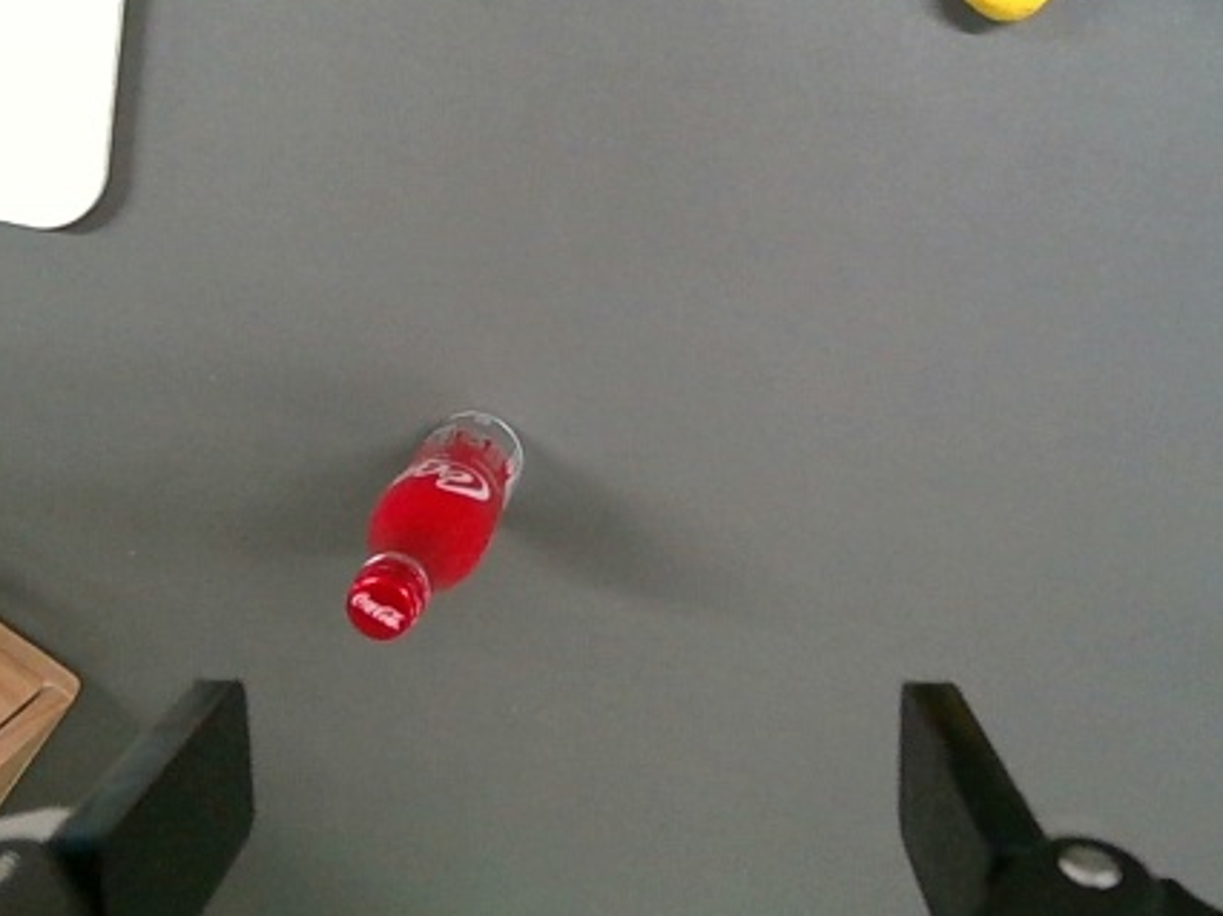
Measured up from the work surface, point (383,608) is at 18.7 centimeters.
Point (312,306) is 0.0 centimeters above the work surface.
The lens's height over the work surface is 58.1 centimeters.
